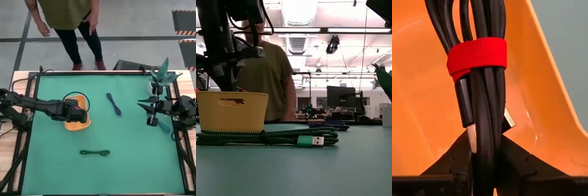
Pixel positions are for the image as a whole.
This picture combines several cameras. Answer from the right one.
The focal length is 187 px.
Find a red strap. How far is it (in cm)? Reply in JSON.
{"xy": [476, 54], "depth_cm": 7.9}
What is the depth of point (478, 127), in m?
0.08
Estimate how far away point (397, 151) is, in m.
0.14
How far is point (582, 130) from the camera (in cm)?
15.1
